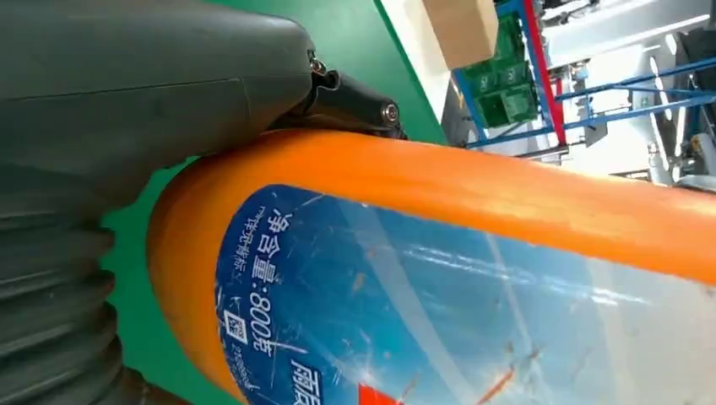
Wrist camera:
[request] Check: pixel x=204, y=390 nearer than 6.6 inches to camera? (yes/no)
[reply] no
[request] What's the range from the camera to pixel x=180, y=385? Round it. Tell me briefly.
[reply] 12 inches, roughly.
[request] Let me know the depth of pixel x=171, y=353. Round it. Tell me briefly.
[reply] 12 inches.
